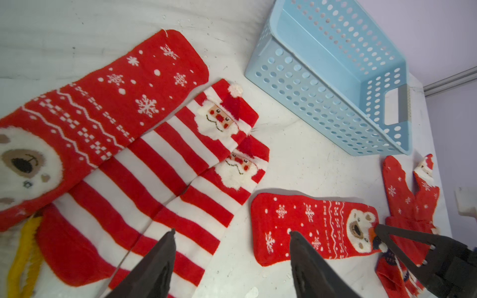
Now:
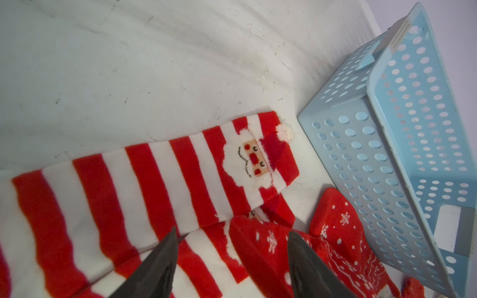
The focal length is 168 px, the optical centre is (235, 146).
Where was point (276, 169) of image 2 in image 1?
[239, 119]
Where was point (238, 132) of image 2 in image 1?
[201, 105]
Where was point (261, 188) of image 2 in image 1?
[232, 135]
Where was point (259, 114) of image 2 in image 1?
[212, 85]
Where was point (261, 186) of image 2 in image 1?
[232, 133]
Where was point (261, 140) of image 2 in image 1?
[221, 103]
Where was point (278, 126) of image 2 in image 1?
[229, 88]
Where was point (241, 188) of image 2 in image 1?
[218, 140]
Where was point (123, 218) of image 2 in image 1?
[144, 188]
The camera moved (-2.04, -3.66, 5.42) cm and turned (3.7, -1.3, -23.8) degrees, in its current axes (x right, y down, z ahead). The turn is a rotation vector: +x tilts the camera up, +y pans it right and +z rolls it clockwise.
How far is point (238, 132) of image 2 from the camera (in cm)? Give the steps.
Same point in image 1: (201, 105)
Lens distortion: small
With the camera's turn undone = (201, 105) rotated by (-3.7, 1.3, 23.8) degrees = (222, 107)
Parallax in y = 107 − 132 = -25 px
Pixels from centre = 107 − 146 = -39 px
Depth = (focal length × move down − pixels from centre × move ahead) ÷ parallax = (168 × (-3.66) − (-39) × 5.42) ÷ (-25) = (-614.88 − (-211.38)) ÷ (-25) = -403.5 ÷ (-25) = 16.1 cm
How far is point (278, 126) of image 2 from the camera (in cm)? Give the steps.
Same point in image 1: (229, 88)
Lens distortion: small
With the camera's turn undone = (229, 88) rotated by (-3.7, 1.3, 23.8) degrees = (254, 103)
Parallax in x = 254 − 278 = -24 px
Pixels from centre = 254 − 235 = 19 px
Depth = (focal length × move right − pixels from centre × move ahead) ÷ parallax = (168 × (-2.04) − 19 × 5.42) ÷ (-24) = (-342.72 − 102.98) ÷ (-24) = -445.7 ÷ (-24) = 18.6 cm
